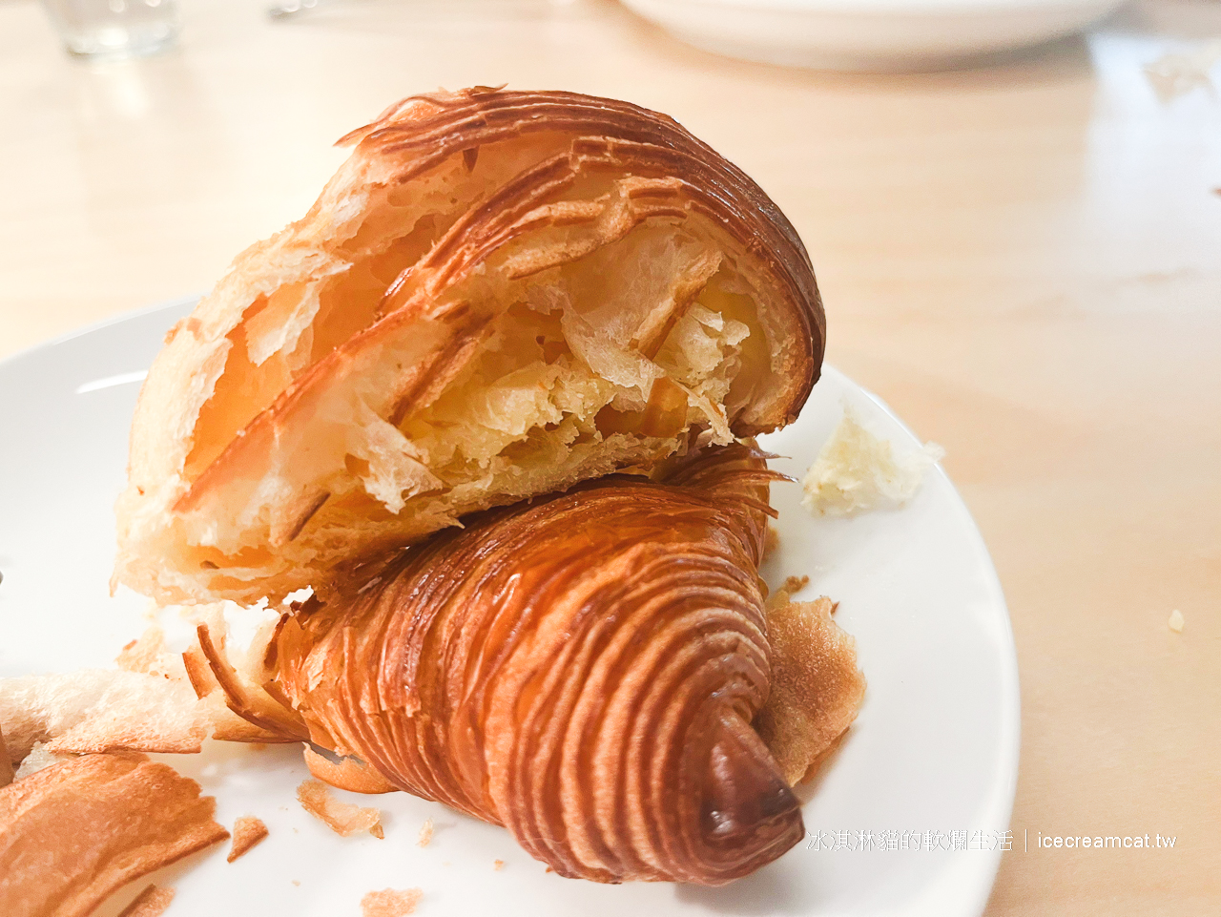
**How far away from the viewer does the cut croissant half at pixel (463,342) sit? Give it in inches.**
6.3

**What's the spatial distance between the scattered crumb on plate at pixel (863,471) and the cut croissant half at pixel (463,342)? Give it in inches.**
2.8

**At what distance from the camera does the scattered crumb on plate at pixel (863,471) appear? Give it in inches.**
7.9

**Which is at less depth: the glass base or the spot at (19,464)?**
spot at (19,464)

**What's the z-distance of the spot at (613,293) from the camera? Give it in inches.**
6.9

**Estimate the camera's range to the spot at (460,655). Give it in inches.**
6.2

